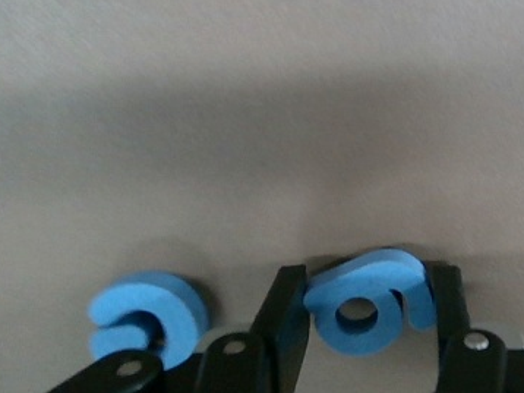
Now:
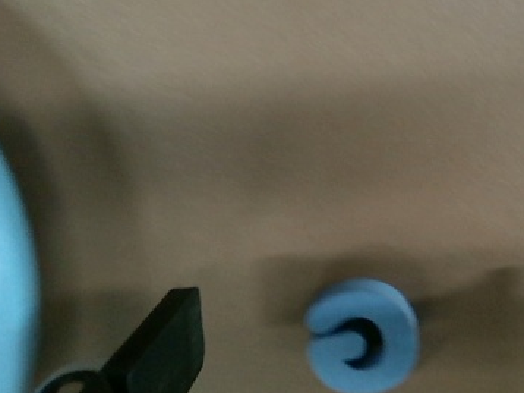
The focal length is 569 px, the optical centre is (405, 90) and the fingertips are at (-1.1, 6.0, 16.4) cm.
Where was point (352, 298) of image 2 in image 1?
[134, 292]
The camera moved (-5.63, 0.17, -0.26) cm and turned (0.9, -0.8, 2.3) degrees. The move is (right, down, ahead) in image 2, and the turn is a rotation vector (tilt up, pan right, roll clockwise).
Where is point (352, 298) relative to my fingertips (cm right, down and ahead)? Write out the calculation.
In image 1: (134, 292)
Lens distortion: small
Corrected for the turn = (134, 292) rotated by (-0.9, 0.8, -2.3) degrees = (151, 311)
Parallax in x = 151 - 352 = -201 px
Pixels from centre = 151 - 405 = -254 px
Depth = (focal length * move right - pixels from centre * move ahead) / parallax = (569 * (-5.63) - (-254) * (-0.26)) / (-201) = (-3203.47 - 66.04) / (-201) = -3269.51 / (-201) = 16.3 cm
Right of the camera = (x - centre x) * depth / focal length = (352 - 405) * 16.3 / 569 = -1.5 cm
Down from the camera = (y - centre y) * depth / focal length = (298 - 90) * 16.3 / 569 = 6.0 cm
From the fingertips = (right, down, depth) - fingertips = (-1.5, 6.0, 16.3) - (-1.1, 6.0, 16.4) = (-0.4, 0.0, -0.1) cm
Between the fingers? yes
